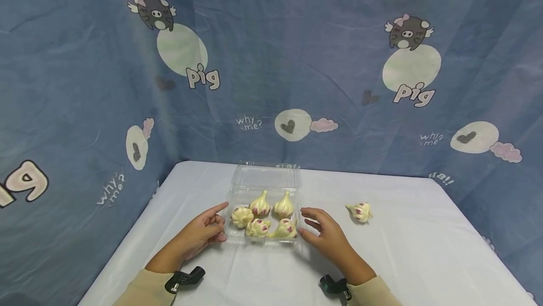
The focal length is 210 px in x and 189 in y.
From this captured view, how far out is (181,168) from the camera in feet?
2.416

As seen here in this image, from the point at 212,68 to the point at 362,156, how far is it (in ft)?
1.944

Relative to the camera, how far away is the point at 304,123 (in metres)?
0.670

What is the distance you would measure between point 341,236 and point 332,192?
0.832 feet

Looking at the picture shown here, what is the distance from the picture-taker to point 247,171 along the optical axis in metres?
0.759

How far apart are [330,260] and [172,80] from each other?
0.671 meters

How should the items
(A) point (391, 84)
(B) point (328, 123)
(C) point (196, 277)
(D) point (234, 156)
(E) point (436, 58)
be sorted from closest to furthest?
1. (C) point (196, 277)
2. (E) point (436, 58)
3. (A) point (391, 84)
4. (B) point (328, 123)
5. (D) point (234, 156)

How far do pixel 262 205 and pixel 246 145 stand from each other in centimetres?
25.4

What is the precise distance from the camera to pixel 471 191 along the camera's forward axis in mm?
710

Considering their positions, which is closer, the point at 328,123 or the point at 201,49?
the point at 201,49

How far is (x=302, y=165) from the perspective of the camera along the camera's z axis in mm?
784

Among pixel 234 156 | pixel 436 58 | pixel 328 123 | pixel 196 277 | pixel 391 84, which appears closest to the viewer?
pixel 196 277

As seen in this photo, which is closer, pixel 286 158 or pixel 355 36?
pixel 355 36

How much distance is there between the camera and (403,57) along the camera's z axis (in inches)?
20.88

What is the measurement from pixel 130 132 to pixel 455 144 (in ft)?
3.217

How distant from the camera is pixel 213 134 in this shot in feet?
2.328

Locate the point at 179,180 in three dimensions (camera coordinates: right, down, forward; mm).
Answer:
(-340, 107, 703)

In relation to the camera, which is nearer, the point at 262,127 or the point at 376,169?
the point at 262,127

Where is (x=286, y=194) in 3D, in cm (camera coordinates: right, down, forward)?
(2.3, 13.5, 60.1)

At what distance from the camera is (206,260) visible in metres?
0.496

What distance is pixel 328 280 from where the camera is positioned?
0.455 m

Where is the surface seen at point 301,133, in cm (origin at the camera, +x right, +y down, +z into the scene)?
(7.7, -7.2, 69.5)

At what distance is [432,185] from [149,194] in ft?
3.181
